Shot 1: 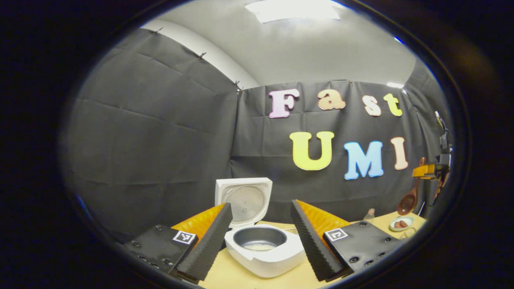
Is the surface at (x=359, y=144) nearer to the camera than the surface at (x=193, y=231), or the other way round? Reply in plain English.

The surface at (x=193, y=231), I think.

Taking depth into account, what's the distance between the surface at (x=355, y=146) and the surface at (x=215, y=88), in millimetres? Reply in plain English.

1337 millimetres

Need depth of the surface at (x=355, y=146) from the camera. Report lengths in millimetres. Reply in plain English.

Roughly 784 millimetres from the viewpoint.

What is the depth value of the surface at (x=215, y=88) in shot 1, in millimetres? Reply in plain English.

That's 1069 millimetres.

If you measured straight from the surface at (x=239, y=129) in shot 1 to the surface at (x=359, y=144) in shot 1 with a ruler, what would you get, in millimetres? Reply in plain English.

Around 1082 millimetres.

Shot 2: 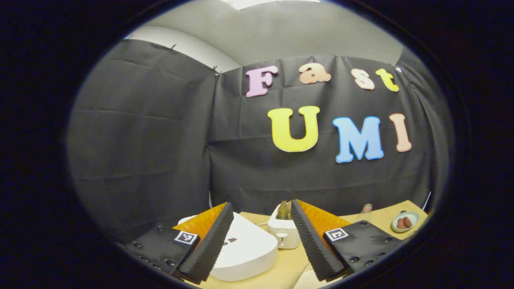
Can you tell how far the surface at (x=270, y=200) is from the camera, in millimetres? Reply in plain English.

I'd say 672 millimetres.

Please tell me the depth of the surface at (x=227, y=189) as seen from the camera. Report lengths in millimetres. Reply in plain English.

778 millimetres from the camera.

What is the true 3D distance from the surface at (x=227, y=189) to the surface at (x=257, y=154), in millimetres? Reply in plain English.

Just about 331 millimetres.

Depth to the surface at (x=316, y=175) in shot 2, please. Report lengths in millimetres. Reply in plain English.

It's 604 millimetres away.

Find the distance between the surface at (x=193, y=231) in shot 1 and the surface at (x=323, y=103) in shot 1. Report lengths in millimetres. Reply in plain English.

approx 1206 millimetres

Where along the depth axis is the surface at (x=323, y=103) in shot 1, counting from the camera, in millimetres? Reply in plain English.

Around 975 millimetres.

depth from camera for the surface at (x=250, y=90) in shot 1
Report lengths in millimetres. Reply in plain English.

Close to 1375 millimetres.

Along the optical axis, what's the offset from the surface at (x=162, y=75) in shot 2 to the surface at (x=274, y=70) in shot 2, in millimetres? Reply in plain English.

Close to 282 millimetres.

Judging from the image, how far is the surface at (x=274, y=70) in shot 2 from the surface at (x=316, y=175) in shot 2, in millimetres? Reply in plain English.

It comes to 844 millimetres.

